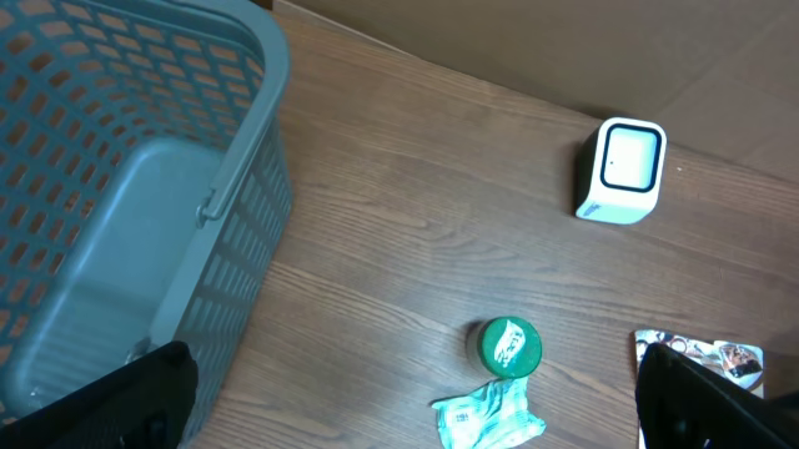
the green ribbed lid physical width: 7 centimetres.
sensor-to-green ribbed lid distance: 43 centimetres.
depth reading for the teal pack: 47 centimetres.
